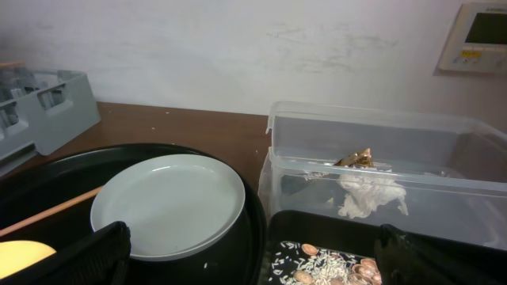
[request] Along the line the hand is pointing, how far ahead of the fingertips does the plate at (175,196) lie?
(A) 8 in
(B) 34 in
(C) 13 in
(D) 21 in
[reply] A
[request] Relative to the hand, does the plate at (175,196) fall on the left or right?
(A) right
(B) left
[reply] B
